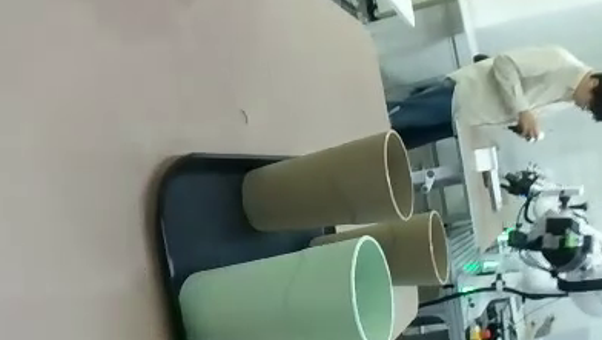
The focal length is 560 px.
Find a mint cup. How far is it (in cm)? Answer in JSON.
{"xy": [320, 297], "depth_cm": 37.3}
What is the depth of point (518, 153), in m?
5.16
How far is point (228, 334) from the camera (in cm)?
41.1
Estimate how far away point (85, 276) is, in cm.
34.1
